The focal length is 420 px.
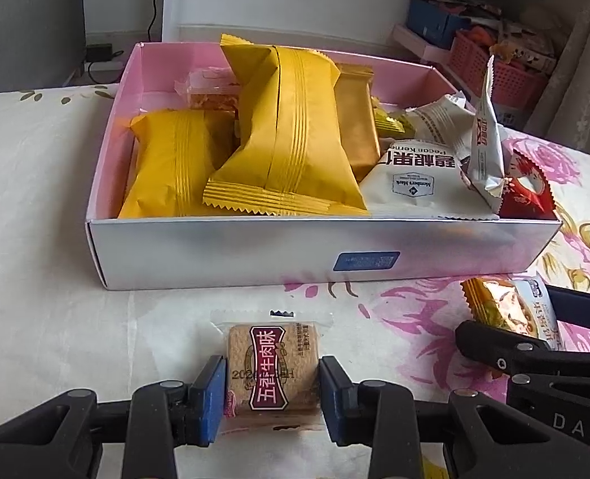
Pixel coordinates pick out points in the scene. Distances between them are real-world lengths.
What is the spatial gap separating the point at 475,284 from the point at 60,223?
0.216 metres

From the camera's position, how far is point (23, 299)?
6.52 inches

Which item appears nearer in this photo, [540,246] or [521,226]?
[521,226]

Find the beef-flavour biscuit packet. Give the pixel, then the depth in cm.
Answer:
(271, 375), 14.2 cm

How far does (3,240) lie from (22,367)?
7.7 centimetres

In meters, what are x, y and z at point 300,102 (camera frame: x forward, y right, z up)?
(0.184, 0.003, 0.062)

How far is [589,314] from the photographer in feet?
0.607

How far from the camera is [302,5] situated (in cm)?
102.8

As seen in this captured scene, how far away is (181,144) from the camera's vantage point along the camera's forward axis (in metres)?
0.196

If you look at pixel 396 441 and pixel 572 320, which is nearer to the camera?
pixel 396 441

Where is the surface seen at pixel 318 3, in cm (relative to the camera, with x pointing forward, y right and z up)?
(102.6, 7.3, 65.0)

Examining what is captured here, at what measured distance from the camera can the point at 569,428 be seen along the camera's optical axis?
0.352ft

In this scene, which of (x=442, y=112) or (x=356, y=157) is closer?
(x=356, y=157)

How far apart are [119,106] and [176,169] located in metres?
0.072

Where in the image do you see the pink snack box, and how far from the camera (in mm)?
(309, 255), 187 mm

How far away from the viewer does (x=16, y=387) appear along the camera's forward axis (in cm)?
13.8

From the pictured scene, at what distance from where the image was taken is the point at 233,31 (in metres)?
1.044

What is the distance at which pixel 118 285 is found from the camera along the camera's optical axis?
0.586ft

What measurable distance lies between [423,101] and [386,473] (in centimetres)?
33.9
